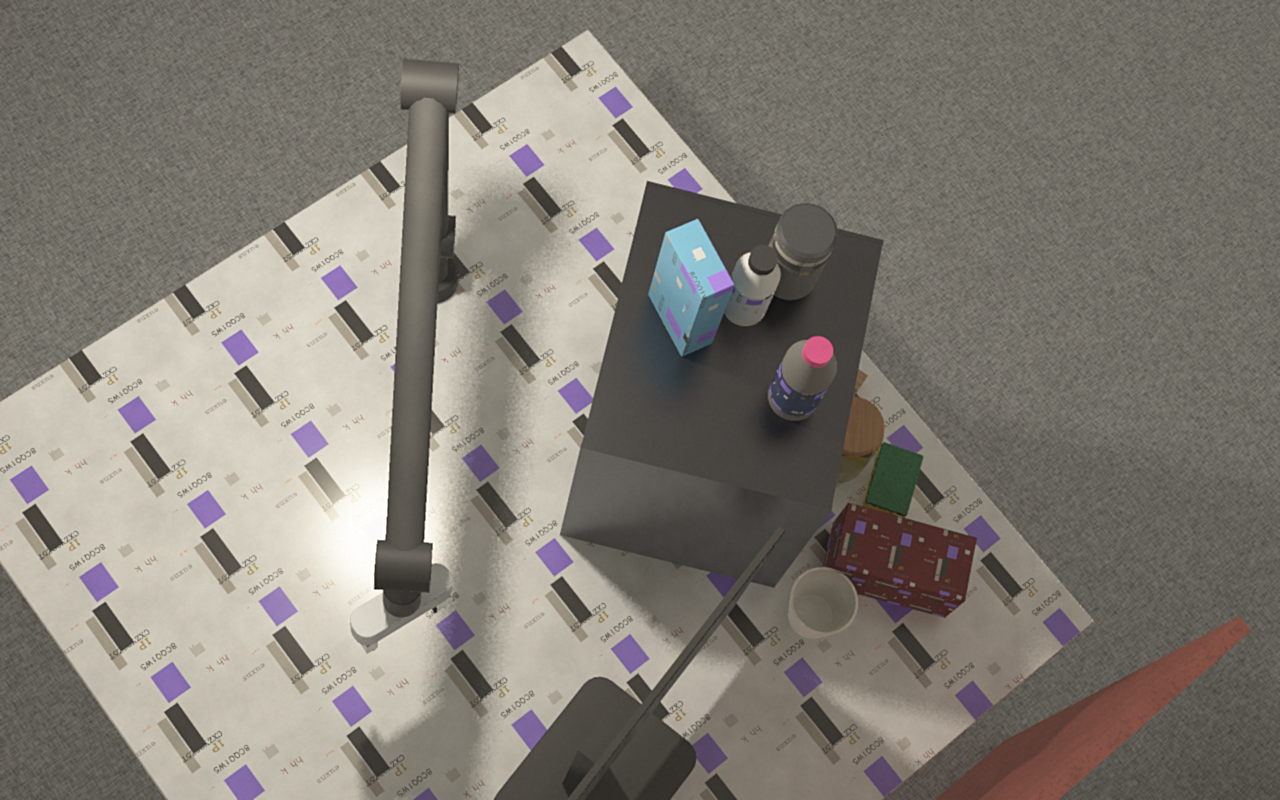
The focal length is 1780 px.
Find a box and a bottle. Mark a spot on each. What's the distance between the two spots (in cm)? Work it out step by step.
Box: at (901, 559), depth ~ 220.6 cm
Bottle: at (802, 378), depth ~ 187.0 cm
Gap across the image ~ 26.8 cm
Depth gap = 220.6 - 187.0 = 33.6 cm
Total distance = sqrt(gap across the image**2 + depth gap**2) = sqrt(26.8**2 + 33.6**2) = 43.0 cm
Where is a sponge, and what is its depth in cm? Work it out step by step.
Location: (893, 480)
Opposite edges: (884, 511), (902, 448)
Apparent size = sqrt((902 - 884)**2 + (511 - 448)**2) = 66 px
Real size ~ 8.8 cm
Distance from the camera = focal length * real size / apparent size = 1780 * 8.8 / 66 = 237.3 cm
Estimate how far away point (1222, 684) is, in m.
2.929
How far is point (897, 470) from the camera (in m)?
2.320
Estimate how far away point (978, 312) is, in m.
3.111
